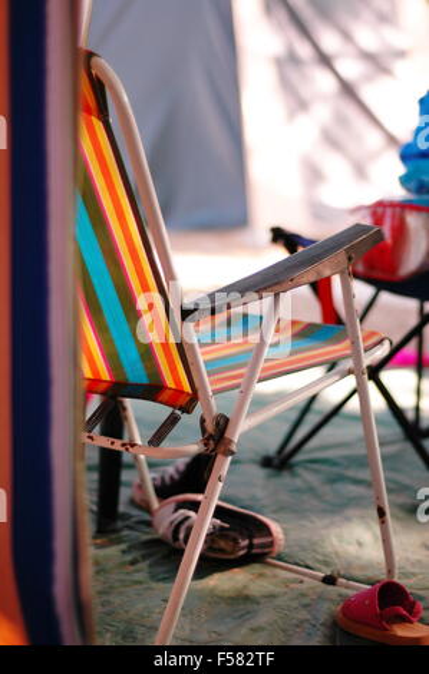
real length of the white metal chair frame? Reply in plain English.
Roughly 0.77 m.
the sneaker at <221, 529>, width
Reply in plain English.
Best guess: 0.10 m.
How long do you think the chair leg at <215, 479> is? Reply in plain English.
Maybe 0.51 m.
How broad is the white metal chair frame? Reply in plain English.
Maybe 0.45 m.
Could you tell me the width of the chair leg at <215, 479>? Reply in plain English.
I'd put it at 0.02 m.
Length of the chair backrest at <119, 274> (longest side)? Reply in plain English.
I'd say 0.52 m.
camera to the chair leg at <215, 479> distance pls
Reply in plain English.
Maybe 1.93 m.
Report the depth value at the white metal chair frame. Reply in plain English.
Roughly 1.95 m.
